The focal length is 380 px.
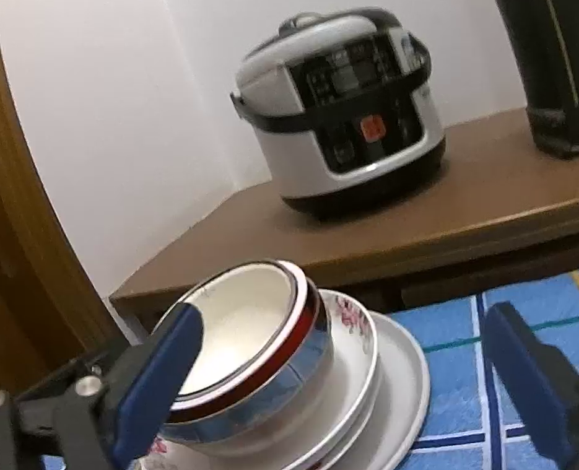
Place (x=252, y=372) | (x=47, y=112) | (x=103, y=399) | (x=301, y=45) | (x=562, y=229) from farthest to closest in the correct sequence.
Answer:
(x=47, y=112) → (x=301, y=45) → (x=562, y=229) → (x=252, y=372) → (x=103, y=399)

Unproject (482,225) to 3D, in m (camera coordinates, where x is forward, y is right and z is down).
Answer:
(0.265, 0.148, -0.006)

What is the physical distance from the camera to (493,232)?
262mm

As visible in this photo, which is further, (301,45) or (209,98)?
(209,98)

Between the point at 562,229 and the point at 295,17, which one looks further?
the point at 295,17

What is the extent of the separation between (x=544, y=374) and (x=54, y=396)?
0.493 feet

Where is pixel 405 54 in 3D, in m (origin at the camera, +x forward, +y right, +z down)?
(0.341, 0.115, -0.184)

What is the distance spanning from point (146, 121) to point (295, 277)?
516 millimetres

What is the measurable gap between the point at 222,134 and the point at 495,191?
0.598 m

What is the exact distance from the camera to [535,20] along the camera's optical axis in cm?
24.6

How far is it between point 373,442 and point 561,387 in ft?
0.489

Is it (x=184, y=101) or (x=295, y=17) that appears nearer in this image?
(x=295, y=17)

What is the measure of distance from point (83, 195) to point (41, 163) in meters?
0.080

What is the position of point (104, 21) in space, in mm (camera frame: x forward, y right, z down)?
(526, -335, -356)

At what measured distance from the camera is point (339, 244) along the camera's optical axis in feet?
1.141

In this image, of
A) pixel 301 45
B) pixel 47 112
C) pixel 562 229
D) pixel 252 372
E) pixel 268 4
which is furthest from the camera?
pixel 268 4

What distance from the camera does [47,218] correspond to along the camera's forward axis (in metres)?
0.409

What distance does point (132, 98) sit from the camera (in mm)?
579

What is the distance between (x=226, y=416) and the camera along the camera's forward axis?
0.154 meters

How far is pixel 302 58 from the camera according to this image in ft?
1.066

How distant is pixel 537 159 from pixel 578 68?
0.358 feet

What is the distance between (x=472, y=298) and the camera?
262 mm

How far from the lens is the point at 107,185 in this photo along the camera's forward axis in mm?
514
